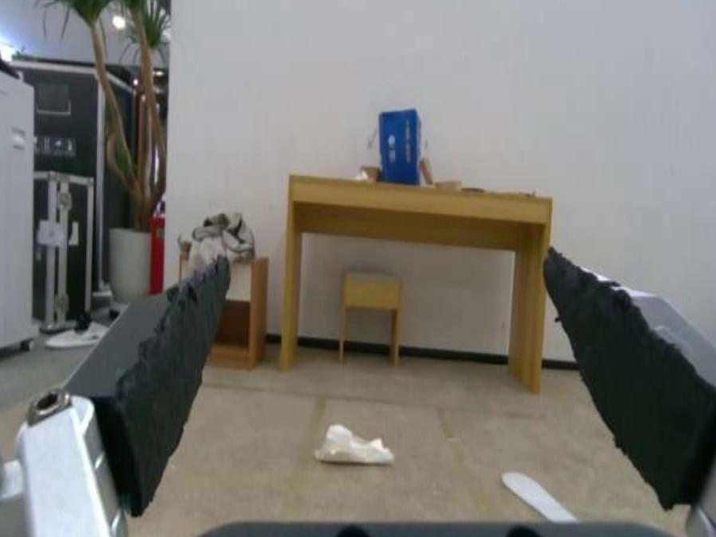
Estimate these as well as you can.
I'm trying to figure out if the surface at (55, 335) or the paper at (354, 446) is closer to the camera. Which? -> paper at (354, 446)
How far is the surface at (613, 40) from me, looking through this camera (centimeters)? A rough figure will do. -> 236
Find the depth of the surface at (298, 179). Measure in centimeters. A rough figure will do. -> 207
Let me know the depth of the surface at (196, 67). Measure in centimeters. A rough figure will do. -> 247
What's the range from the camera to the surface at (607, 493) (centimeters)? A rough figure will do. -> 123
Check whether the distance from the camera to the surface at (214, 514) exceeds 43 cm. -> Yes
